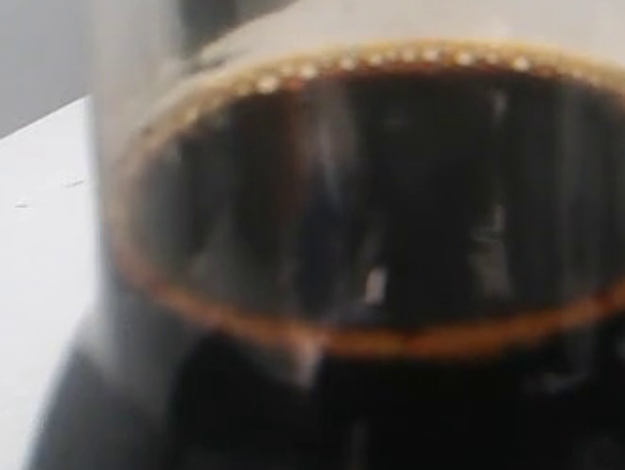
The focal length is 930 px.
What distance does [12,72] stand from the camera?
0.536 metres

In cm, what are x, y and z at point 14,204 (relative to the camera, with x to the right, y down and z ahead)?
(-14.0, -1.5, 45.8)

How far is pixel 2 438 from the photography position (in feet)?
1.059

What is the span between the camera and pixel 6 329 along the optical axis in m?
0.374

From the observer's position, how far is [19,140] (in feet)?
1.692

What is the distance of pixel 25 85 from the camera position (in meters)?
0.545

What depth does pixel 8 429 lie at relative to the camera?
0.327 metres

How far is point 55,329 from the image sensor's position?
37.0 cm

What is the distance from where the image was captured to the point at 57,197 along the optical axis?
0.459 m

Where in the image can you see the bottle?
(408, 365)
